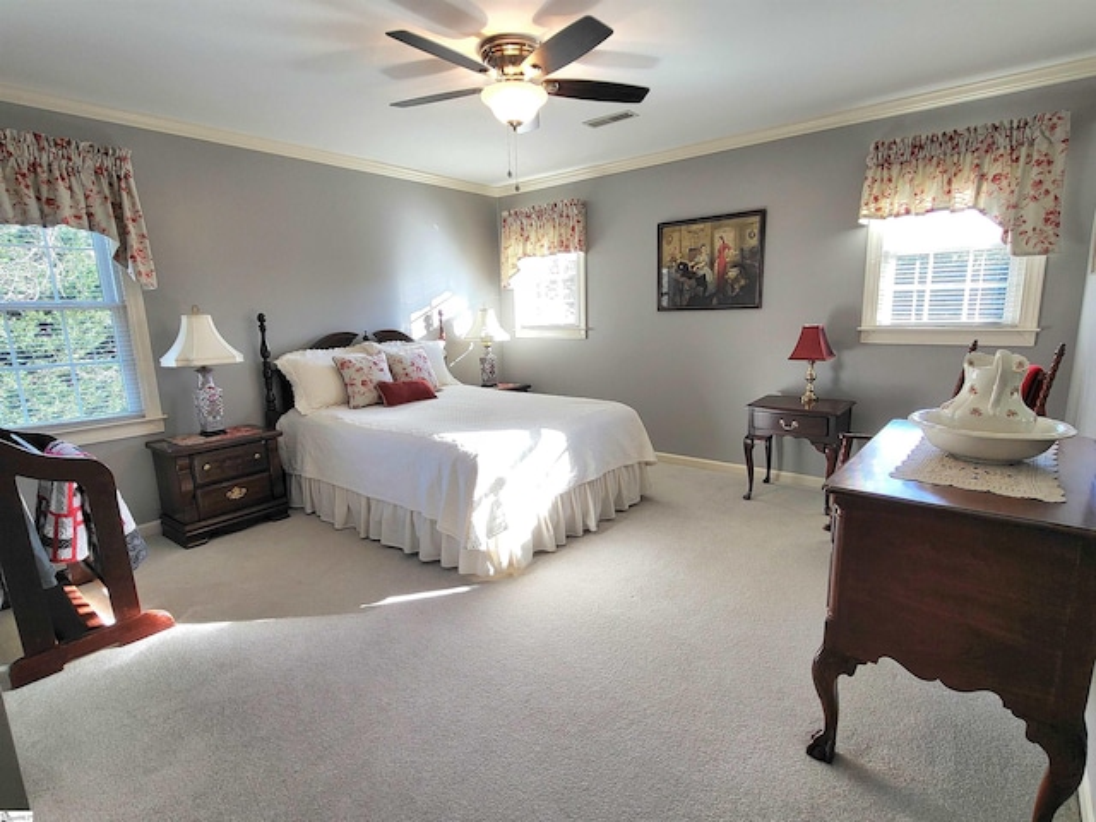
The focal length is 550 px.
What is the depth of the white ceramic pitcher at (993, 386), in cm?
142.1
